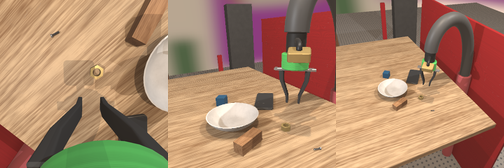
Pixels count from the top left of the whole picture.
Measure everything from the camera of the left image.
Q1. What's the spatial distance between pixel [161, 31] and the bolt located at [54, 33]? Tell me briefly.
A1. Around 8.3 inches.

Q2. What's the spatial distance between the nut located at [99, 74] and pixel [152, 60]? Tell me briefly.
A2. Around 4.3 inches.

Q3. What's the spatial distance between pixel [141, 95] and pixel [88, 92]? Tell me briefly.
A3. Around 4.9 inches.

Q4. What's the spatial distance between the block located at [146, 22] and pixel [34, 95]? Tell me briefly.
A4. Around 10.2 inches.

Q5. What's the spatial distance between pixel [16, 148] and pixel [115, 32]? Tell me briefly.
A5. Around 18.8 inches.

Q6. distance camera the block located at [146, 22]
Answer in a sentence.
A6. Its depth is about 6.3 inches.

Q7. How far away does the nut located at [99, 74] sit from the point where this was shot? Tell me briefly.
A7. Approximately 7.9 inches.

